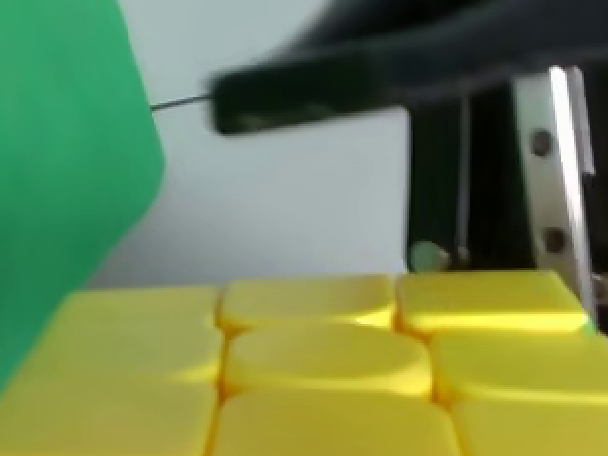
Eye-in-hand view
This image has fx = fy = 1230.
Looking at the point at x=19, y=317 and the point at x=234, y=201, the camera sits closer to the point at x=19, y=317.
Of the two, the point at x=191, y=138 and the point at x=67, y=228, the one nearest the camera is the point at x=67, y=228.
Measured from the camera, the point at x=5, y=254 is 0.58 m away.
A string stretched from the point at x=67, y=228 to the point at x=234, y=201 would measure 0.16 m.
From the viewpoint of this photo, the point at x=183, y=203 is 0.77 m away.
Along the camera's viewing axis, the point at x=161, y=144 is 0.75 m out.
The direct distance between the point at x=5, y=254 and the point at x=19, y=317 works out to 0.03 m.
